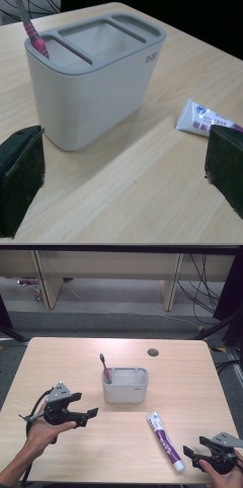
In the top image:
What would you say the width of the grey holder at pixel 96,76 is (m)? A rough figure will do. 0.14
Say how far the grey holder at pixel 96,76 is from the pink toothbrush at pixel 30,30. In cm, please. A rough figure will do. 7
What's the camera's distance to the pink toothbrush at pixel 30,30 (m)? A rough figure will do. 0.19
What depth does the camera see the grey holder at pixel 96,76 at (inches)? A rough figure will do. 7
